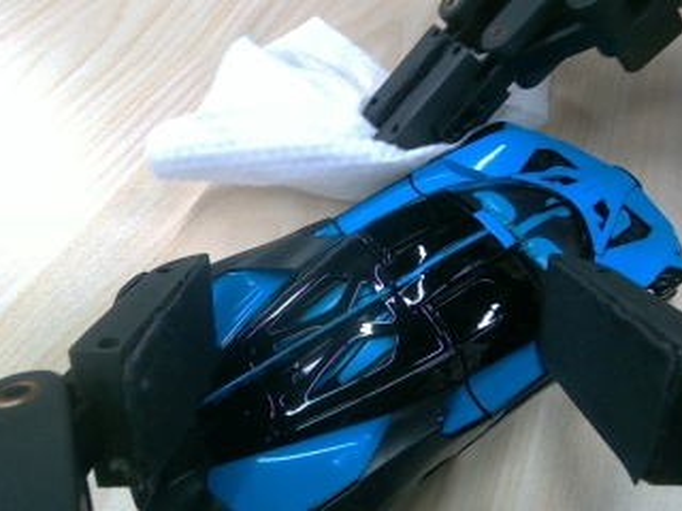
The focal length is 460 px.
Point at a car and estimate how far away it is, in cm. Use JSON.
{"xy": [378, 309], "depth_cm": 9.3}
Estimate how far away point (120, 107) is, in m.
0.181
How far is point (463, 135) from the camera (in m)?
0.132
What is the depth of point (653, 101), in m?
0.180
